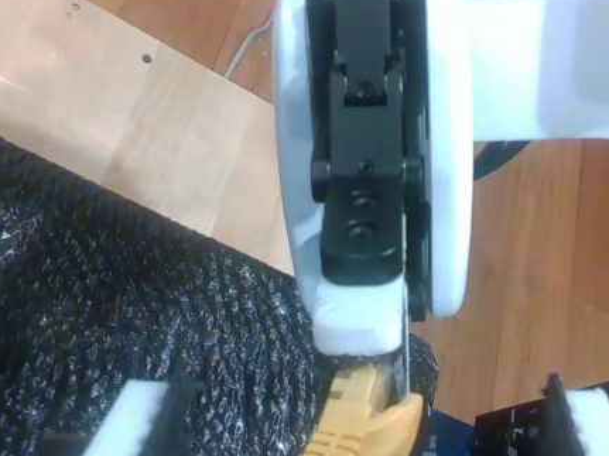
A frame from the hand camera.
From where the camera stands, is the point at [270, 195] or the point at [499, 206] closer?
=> The point at [270, 195].
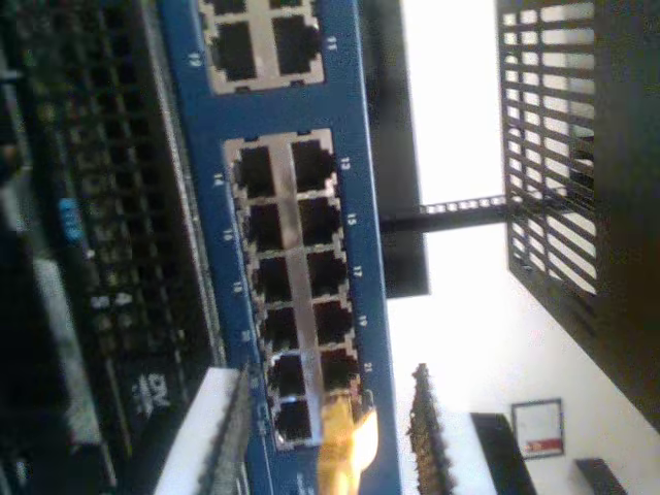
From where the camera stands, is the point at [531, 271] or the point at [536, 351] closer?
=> The point at [531, 271].
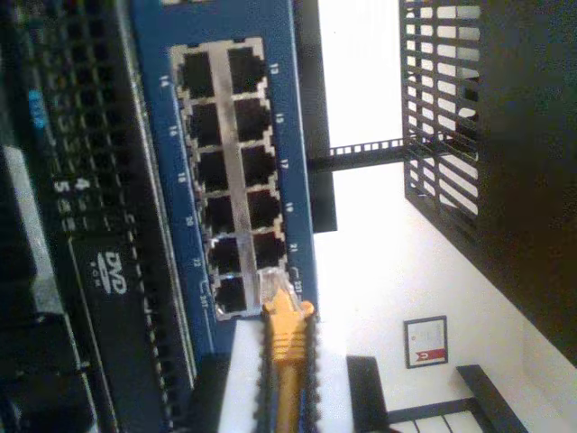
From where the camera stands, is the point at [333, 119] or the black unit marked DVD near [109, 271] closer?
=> The black unit marked DVD near [109, 271].
